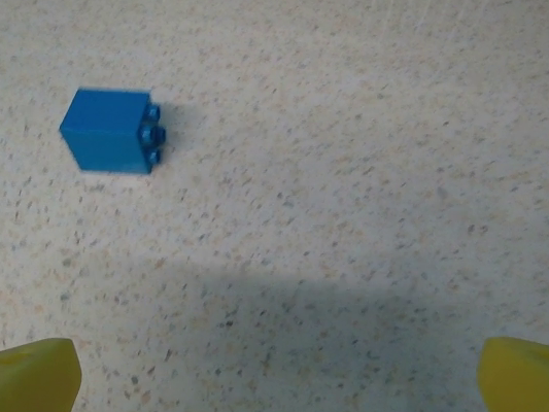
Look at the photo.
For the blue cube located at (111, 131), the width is 50 mm.
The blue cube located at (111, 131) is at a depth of 194 mm.
